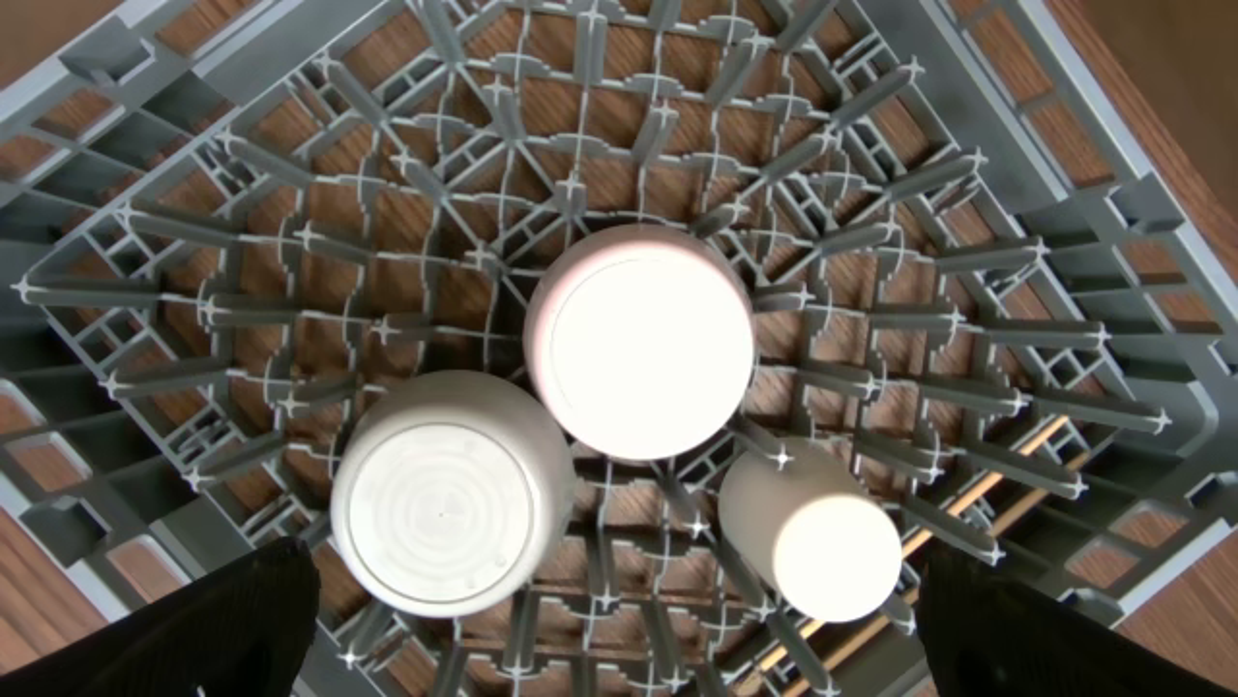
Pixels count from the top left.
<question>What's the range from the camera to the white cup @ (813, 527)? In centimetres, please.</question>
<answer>27.2 cm</answer>
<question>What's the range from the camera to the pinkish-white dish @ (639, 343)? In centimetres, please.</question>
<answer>27.7 cm</answer>
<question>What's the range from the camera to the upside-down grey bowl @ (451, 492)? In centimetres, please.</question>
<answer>27.8 cm</answer>
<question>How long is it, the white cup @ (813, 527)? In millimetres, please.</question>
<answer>98 mm</answer>
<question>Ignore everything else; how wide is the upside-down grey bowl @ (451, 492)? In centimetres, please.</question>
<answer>10.5 cm</answer>
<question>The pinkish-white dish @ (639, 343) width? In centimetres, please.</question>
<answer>10.4 cm</answer>
